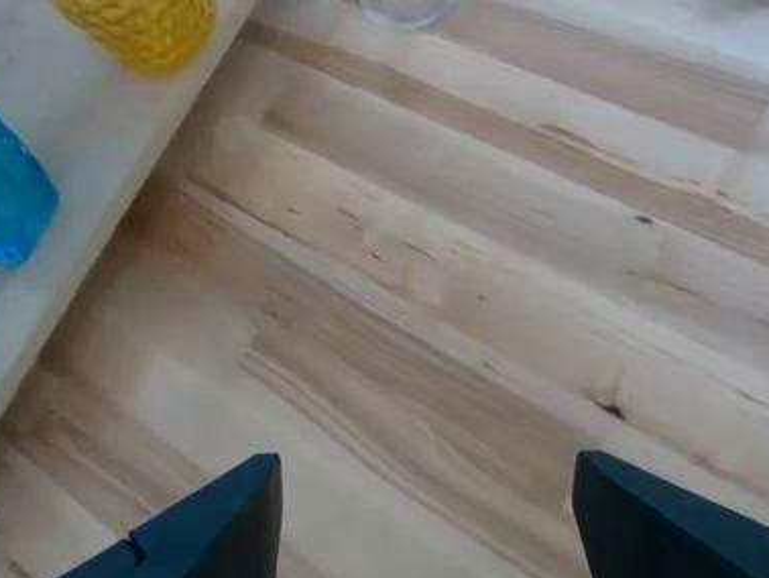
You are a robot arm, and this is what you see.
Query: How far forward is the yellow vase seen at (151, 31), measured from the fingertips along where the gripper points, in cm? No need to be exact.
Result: About 25 centimeters
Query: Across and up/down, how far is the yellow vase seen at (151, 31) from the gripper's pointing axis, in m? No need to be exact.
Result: Left 0.12 meters, then up 0.10 meters
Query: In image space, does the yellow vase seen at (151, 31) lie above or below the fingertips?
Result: Above
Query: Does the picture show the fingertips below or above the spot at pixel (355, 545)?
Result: Above
